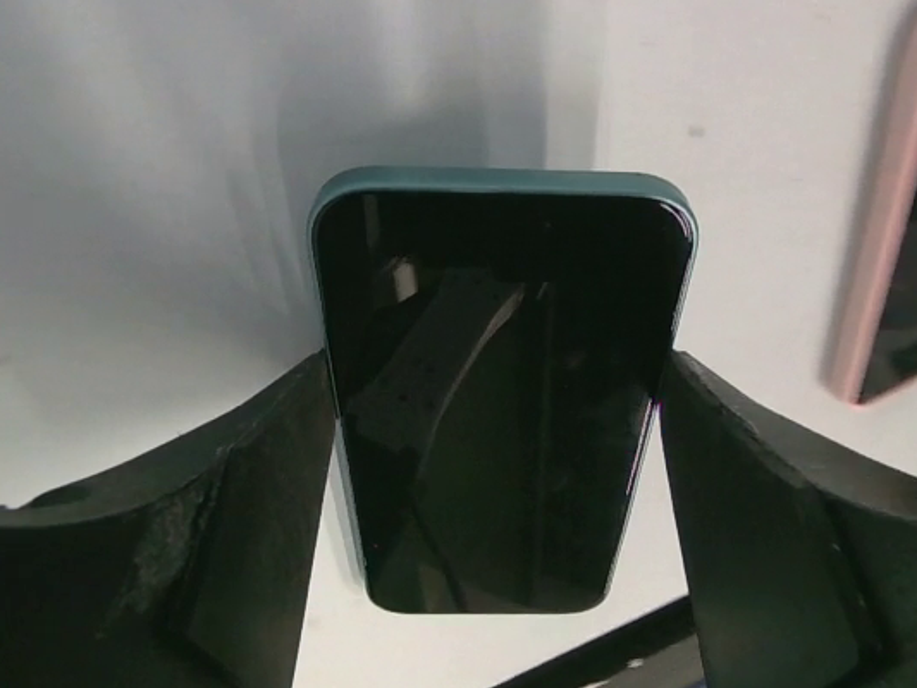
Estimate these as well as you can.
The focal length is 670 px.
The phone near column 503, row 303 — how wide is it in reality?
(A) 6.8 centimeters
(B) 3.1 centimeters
A
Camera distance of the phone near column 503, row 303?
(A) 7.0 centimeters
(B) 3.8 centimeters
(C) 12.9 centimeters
C
